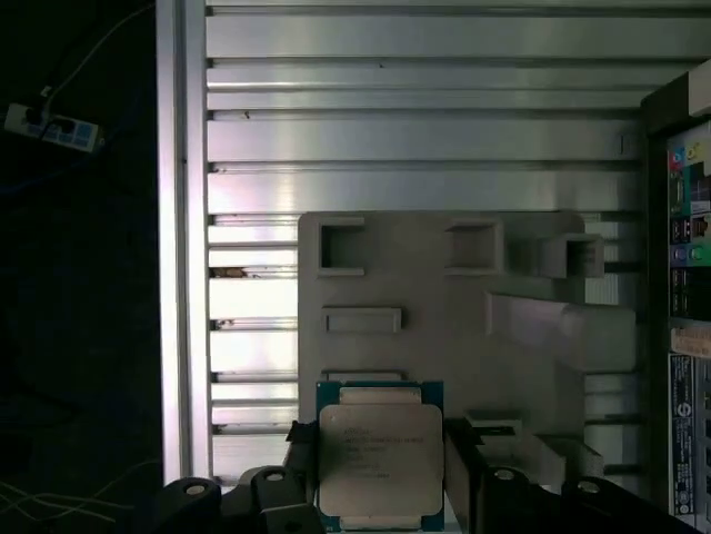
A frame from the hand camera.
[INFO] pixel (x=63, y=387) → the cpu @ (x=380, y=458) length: 1269 mm
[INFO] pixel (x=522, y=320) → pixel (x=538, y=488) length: 175 mm
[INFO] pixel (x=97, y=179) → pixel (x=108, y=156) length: 67 mm
